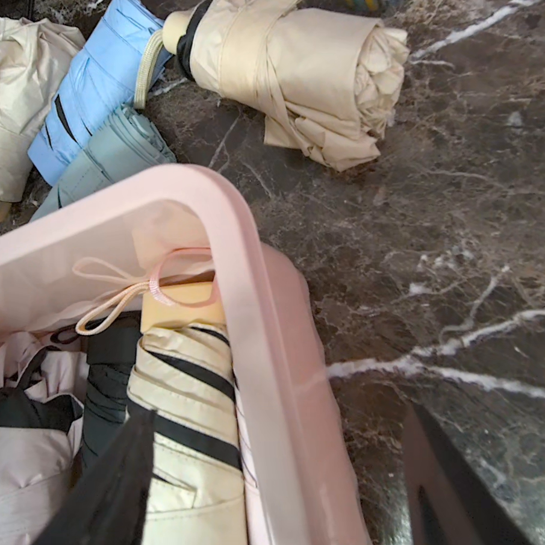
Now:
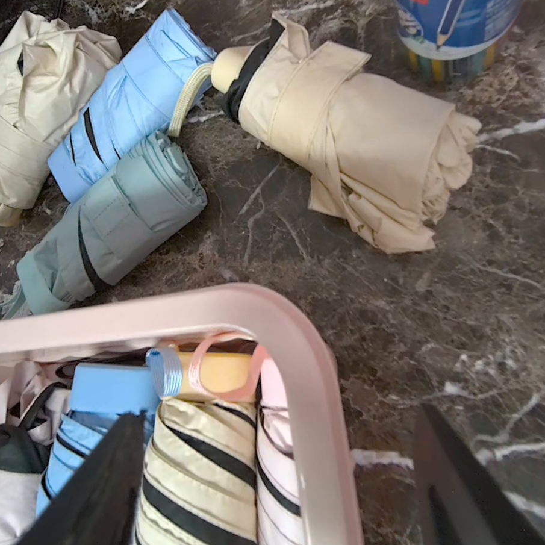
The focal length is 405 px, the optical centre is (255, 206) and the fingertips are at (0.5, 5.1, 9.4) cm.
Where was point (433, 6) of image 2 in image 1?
out of view
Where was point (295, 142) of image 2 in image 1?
[242, 82]
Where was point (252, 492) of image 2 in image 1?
[231, 403]
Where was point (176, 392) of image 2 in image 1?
[155, 322]
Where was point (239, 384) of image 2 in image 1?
[205, 298]
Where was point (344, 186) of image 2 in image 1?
[290, 113]
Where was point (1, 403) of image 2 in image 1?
out of view
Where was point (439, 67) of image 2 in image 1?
out of view
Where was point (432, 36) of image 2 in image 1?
out of view
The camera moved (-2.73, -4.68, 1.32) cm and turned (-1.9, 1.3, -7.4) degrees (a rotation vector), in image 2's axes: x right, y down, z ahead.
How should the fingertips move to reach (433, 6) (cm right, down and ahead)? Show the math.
Match in image 1: out of view, so can't triangulate
Depth by eye ≈ 19.6 cm
Right of the camera ≈ 8.7 cm
Down from the camera ≈ -9.0 cm
From the fingertips = (right, down, depth) − fingertips = (8.7, -9.0, 19.6) − (0.5, 5.1, 9.4) = (8.2, -14.1, 10.2) cm
Between the fingers? no
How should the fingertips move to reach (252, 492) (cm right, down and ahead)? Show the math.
Match in image 1: (231, 403)
Lens distortion: small
With the camera's turn undone = (231, 403) rotated by (1.9, -1.3, 7.4) degrees = (198, 382)
Shift in y = 382 − 492 = -110 px
Pixels from centre = 382 − 206 = 176 px
Depth = (focal length × move down − pixels from centre × move ahead) / shift = (405 × (-4.68) − 176 × 1.32) / (-110) = (-1895.4 − 232.32) / (-110) = -2127.72 / (-110) = 19.3 cm
Right of the camera ≈ -0.1 cm
Down from the camera ≈ 12.7 cm
From the fingertips = (right, down, depth) − fingertips = (-0.1, 12.7, 19.3) − (0.5, 5.1, 9.4) = (-0.6, 7.6, 9.9) cm
Between the fingers? no
